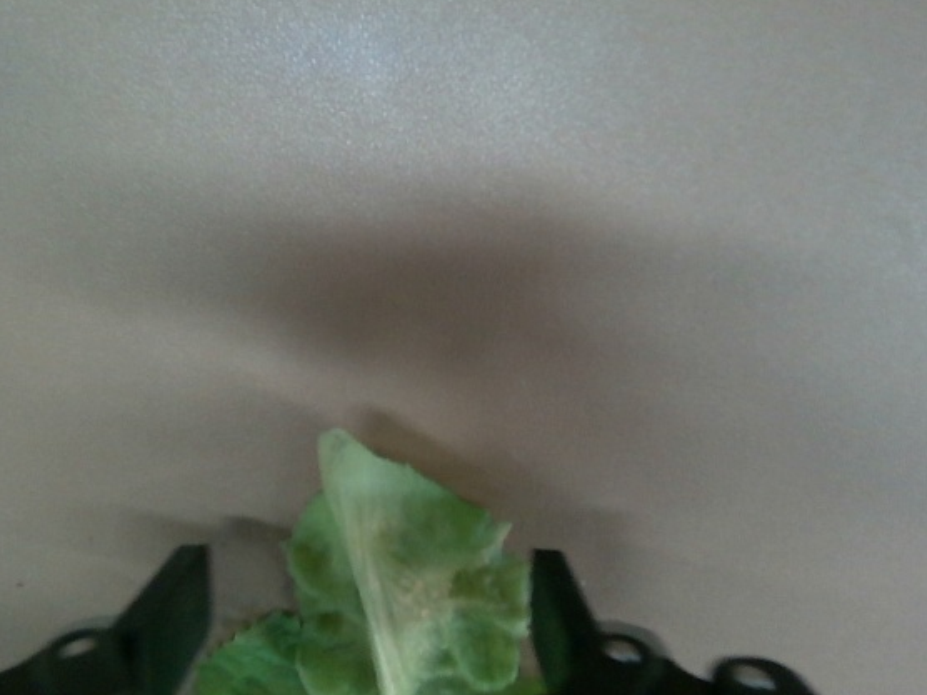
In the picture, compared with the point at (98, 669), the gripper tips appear higher.
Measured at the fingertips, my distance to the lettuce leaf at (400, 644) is 2.2 cm.
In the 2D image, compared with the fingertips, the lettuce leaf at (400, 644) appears lower.
